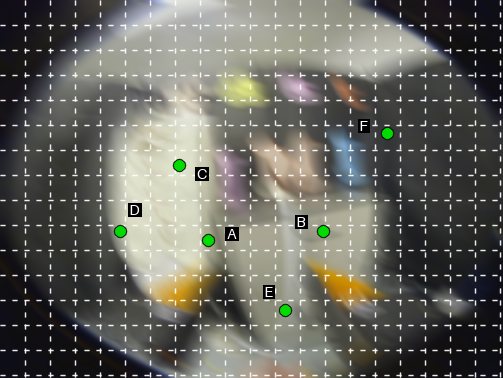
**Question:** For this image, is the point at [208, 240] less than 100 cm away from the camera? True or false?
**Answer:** true

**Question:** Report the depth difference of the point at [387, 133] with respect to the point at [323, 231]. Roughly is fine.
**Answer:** around 43 cm

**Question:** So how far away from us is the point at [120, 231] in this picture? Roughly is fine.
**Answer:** around 49 cm

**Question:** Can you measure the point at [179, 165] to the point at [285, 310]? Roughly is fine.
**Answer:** around 69 cm

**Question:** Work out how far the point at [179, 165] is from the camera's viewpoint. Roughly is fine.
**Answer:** around 49 cm

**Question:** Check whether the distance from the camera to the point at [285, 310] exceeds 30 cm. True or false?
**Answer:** true

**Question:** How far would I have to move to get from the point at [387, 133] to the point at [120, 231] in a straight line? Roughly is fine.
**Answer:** around 165 cm

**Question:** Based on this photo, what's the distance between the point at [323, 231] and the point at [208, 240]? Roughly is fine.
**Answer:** around 33 cm

